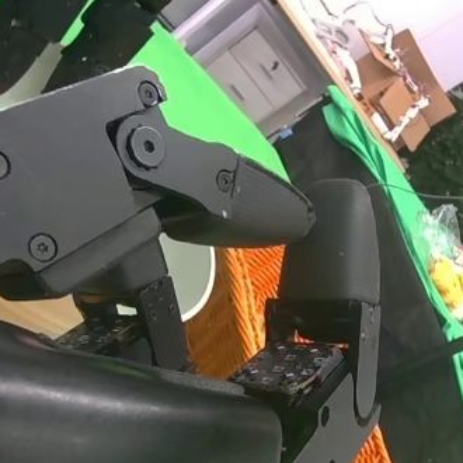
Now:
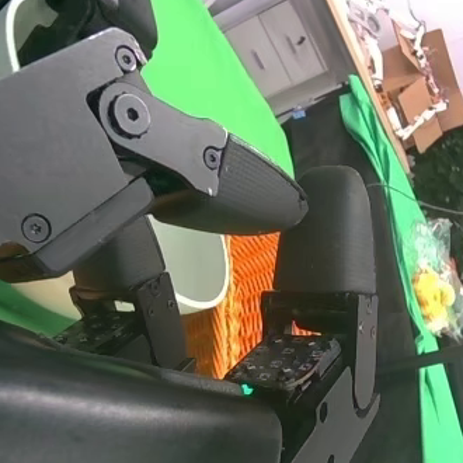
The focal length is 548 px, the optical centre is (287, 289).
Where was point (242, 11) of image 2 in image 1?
[213, 49]
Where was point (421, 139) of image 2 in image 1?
[410, 138]
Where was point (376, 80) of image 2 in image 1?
[355, 89]
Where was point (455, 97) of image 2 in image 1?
[435, 91]
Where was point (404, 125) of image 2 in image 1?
[391, 127]
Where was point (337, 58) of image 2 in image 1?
[313, 75]
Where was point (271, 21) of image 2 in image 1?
[243, 53]
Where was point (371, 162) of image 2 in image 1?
[365, 164]
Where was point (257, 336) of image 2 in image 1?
hidden
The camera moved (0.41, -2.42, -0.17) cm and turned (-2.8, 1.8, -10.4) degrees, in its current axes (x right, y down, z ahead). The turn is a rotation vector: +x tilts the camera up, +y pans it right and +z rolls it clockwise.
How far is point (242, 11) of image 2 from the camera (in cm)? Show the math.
Match in image 1: (213, 49)
Lens distortion: small
Corrected for the turn = (213, 49) rotated by (2.8, -1.8, 10.4) degrees = (242, 4)
Parallax in y = 4 - 11 = -7 px, too small to triangulate
Depth by eye: about 222.8 cm
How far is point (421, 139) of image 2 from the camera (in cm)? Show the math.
Match in image 1: (410, 138)
Lens distortion: small
Corrected for the turn = (410, 138) rotated by (2.8, -1.8, 10.4) degrees = (421, 134)
Parallax in y = 134 - 139 = -5 px, too small to triangulate
Depth by eye: about 249.2 cm
